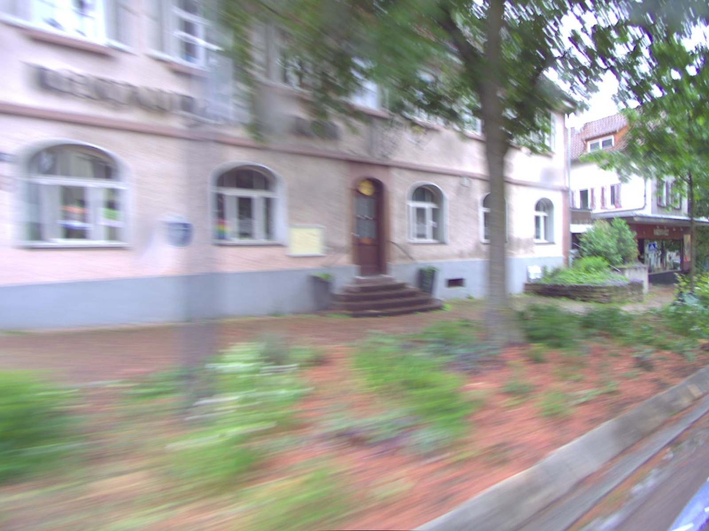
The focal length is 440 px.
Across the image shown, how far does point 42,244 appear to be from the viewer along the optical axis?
768cm

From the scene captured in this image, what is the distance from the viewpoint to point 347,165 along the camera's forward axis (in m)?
11.1

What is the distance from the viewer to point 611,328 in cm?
660

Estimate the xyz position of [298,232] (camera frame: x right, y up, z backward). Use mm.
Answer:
(-1305, 749, -10234)

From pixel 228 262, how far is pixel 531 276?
11.2m

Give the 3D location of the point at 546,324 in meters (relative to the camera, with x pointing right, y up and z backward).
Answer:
(2.49, -0.73, -5.62)

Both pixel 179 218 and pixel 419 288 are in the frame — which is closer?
pixel 179 218

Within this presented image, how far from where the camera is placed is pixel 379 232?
12.0 m

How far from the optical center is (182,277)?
8670mm

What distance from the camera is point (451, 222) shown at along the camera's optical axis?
43.9 feet

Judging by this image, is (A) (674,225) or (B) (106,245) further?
(A) (674,225)

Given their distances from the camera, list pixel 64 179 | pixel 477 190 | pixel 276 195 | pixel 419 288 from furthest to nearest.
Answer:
1. pixel 477 190
2. pixel 419 288
3. pixel 276 195
4. pixel 64 179

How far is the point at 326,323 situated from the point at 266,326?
3.70 feet

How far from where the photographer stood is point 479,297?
1344cm

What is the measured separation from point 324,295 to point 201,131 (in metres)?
7.32

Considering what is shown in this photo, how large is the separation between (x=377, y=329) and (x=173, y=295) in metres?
3.97

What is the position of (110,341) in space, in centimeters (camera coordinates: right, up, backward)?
(-359, -108, -664)

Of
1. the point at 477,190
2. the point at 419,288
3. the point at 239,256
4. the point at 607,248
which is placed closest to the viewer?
the point at 239,256

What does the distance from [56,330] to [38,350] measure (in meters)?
1.32

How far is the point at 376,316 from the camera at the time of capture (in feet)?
32.0

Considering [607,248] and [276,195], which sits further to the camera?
[607,248]

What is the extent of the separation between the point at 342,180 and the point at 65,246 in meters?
5.95

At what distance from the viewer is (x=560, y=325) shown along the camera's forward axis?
557 cm
